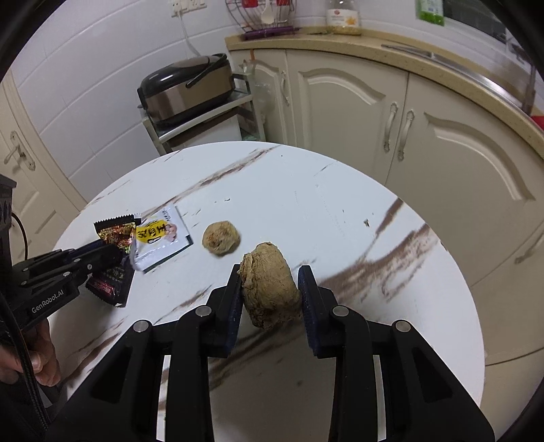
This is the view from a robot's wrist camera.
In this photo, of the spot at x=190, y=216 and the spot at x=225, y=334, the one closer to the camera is the spot at x=225, y=334.
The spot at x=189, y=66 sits fifty-three centimetres from the camera.
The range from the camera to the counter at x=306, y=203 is eighteen centimetres.
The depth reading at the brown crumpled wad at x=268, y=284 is ten centimetres.
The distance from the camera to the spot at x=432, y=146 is thirty-five centimetres.
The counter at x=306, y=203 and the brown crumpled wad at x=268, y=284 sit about ten centimetres from each other.
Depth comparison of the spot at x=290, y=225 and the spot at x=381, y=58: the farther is the spot at x=381, y=58.
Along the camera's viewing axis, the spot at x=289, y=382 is ten centimetres out.
